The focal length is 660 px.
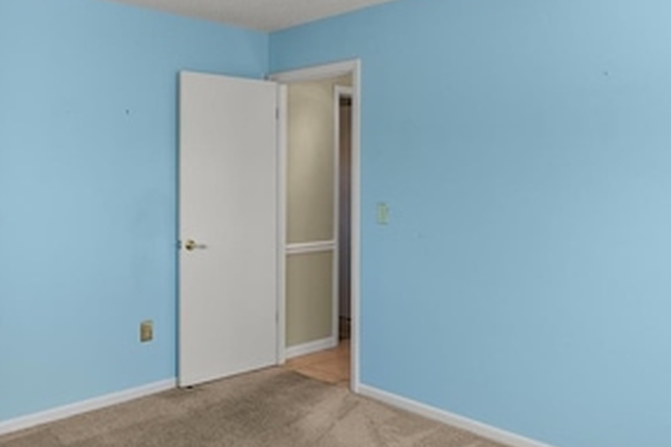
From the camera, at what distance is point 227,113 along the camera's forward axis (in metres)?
4.39

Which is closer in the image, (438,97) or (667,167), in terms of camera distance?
(667,167)

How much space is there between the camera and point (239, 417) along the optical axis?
380 cm

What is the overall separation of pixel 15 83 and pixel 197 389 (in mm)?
2168

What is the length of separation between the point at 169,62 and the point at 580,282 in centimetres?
276

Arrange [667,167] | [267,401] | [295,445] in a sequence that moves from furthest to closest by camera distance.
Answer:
[267,401] > [295,445] > [667,167]

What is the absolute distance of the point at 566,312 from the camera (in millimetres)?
3250

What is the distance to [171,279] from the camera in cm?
428

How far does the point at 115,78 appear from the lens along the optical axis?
3880mm

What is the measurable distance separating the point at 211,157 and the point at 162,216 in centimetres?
51

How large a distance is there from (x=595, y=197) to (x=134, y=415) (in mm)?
2746

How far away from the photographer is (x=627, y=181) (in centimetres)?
301

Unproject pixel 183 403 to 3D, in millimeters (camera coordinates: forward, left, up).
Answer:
(4009, 928, -1071)

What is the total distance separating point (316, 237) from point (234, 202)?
3.15 feet

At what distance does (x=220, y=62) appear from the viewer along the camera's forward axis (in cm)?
447

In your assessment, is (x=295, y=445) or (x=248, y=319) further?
(x=248, y=319)

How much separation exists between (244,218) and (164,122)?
33.9 inches

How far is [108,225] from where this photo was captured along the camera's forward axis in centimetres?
393

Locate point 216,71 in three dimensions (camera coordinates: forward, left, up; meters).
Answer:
(4.45, 0.84, 1.06)

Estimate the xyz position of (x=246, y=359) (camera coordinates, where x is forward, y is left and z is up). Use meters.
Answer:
(4.63, 0.63, -0.93)

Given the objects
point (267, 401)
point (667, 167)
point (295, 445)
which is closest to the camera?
point (667, 167)

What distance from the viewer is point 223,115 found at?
4.37 m

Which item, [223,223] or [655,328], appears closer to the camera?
[655,328]
